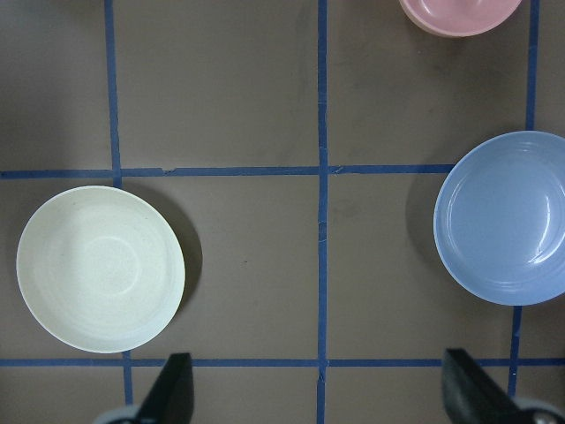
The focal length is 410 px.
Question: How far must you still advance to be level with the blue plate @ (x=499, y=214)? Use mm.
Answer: Around 326 mm forward.

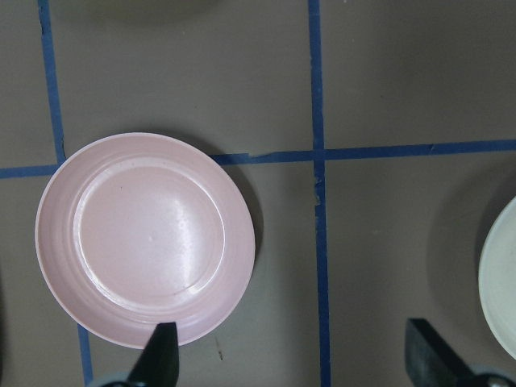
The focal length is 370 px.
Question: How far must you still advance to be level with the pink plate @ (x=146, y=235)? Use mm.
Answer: Around 201 mm forward.

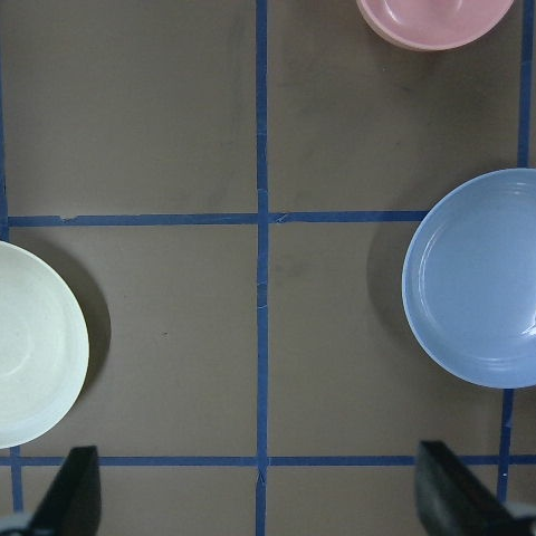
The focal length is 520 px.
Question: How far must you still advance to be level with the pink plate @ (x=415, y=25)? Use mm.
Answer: Around 321 mm forward.

